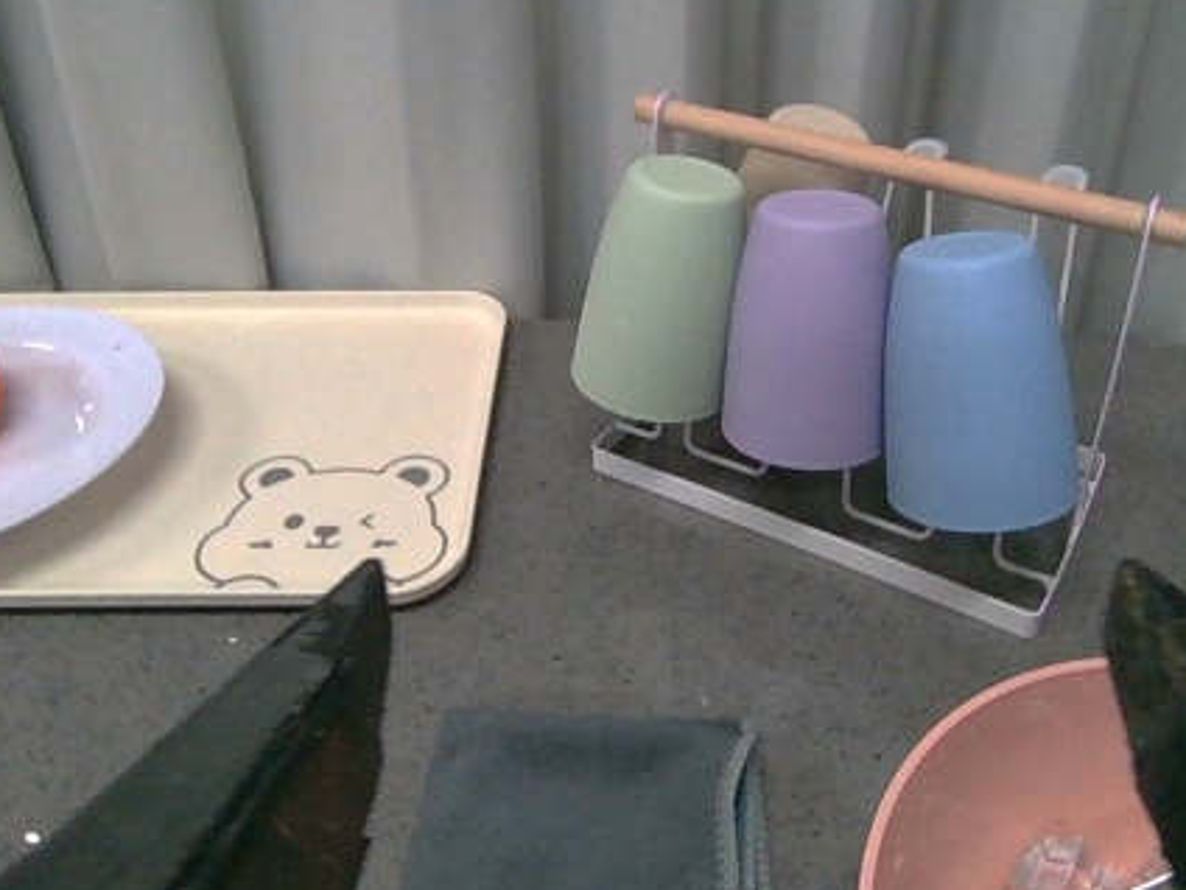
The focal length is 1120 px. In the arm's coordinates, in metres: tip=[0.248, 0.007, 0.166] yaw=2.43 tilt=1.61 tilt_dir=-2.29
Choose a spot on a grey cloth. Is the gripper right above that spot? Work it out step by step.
Grey cloth: pixel (588, 849)
Going straight down, the gripper lands: below the picture
Gap right in the picture ~ -0.028 m
Gap up in the picture ~ 0.172 m
Picture right, in the arm's axes = (cos(yaw), sin(yaw)) = (cos(2.43), sin(2.43)) = (-0.757, 0.653)
Picture up, in the arm's axes = (-sin(yaw), cos(yaw)) = (-0.653, -0.757)
Move = gap right * picture right + gap up * picture up = -0.028 * (-0.757, 0.653) + 0.172 * (-0.653, -0.757) = (-0.091, -0.148) m
Goal = tip + move = (0.248, 0.007) + (-0.091, -0.148) = (0.157, -0.141) m
Length of the move = sqrt((-0.091)**2 + (-0.148)**2) = 0.174 m
Lined up (within 0.02 m)? 0.174 >= 0.02, so no
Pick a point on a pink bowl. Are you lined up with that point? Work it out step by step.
Pink bowl: pixel (1030, 759)
Going straight down, the gripper lands: below the picture
Gap right in the picture ~ 0.108 m
Gap up in the picture ~ 0.159 m
Picture right, in the arm's axes = (cos(yaw), sin(yaw)) = (cos(2.43), sin(2.43)) = (-0.757, 0.653)
Picture up, in the arm's axes = (-sin(yaw), cos(yaw)) = (-0.653, -0.757)
Move = gap right * picture right + gap up * picture up = 0.108 * (-0.757, 0.653) + 0.159 * (-0.653, -0.757) = (-0.186, -0.050) m
Goal = tip + move = (0.248, 0.007) + (-0.186, -0.050) = (0.062, -0.043) m
Length of the move = sqrt((-0.186)**2 + (-0.050)**2) = 0.193 m
Lined up (within 0.02 m)? 0.193 >= 0.02, so no
